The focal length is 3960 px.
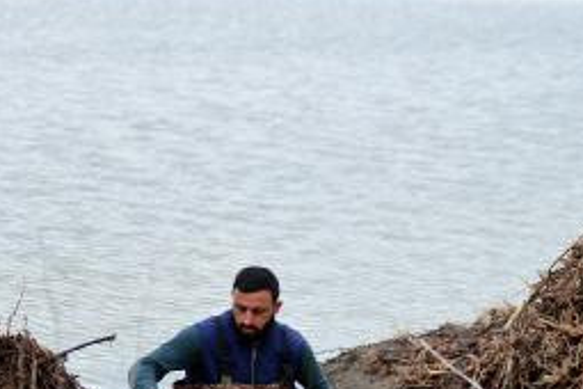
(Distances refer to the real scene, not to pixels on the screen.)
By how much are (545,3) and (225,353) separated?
55267 millimetres

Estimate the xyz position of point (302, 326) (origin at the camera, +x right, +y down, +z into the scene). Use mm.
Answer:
(64, 733, 22068)

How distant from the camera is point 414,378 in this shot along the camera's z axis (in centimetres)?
1918

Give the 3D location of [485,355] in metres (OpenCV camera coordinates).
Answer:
(0.91, 0.76, 18.55)

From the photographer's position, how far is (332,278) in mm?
24651

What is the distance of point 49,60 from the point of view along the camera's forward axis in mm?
48242

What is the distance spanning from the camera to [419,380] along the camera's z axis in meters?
19.1

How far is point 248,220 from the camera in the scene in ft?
92.5

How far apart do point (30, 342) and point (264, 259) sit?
11.8m

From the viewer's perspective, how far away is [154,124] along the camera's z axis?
125 ft

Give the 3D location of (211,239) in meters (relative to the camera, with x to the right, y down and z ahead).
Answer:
(-0.54, 0.30, 26.57)

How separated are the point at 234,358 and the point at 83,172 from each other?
1762cm

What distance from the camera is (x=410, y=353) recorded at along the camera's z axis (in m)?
19.8

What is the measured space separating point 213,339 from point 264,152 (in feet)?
68.0

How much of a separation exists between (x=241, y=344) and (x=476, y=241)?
43.6 feet

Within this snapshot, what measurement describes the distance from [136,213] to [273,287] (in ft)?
46.1

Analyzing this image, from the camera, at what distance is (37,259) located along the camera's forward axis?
24.7 meters

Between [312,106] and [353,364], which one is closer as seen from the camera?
[353,364]

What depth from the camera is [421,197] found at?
31185 mm
